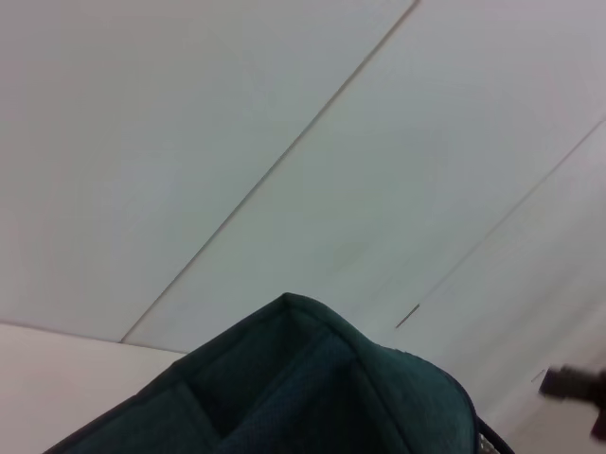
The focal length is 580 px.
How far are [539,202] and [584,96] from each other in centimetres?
15.7

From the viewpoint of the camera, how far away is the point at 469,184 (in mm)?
614

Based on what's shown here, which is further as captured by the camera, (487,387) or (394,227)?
(487,387)

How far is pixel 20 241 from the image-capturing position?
36.0cm

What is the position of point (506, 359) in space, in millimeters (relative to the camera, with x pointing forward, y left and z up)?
(1135, -407, -254)

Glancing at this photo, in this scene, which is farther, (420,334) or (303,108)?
(420,334)

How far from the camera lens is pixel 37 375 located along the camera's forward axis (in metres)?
0.385

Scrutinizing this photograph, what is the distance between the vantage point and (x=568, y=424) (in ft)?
5.439

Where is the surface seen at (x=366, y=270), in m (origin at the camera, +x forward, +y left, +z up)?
(0.615, -0.074, -0.044)

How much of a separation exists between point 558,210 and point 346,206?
0.413 m

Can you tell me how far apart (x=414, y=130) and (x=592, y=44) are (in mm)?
221

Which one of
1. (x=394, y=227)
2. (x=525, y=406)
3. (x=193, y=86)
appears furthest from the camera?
(x=525, y=406)

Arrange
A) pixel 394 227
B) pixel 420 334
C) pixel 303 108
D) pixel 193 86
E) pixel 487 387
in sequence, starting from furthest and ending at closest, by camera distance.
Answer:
1. pixel 487 387
2. pixel 420 334
3. pixel 394 227
4. pixel 303 108
5. pixel 193 86

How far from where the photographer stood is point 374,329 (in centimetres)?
72.1

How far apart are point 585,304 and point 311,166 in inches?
37.58

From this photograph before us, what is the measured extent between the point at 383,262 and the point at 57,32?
0.417 metres

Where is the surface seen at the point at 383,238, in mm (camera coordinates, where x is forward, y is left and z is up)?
(592, -89, -9)

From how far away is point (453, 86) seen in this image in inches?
19.39

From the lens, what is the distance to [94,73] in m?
0.316

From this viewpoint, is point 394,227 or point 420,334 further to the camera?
point 420,334

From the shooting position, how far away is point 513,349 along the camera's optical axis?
112.0 centimetres

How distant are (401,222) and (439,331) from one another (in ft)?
1.041

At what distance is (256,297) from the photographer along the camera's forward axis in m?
0.538
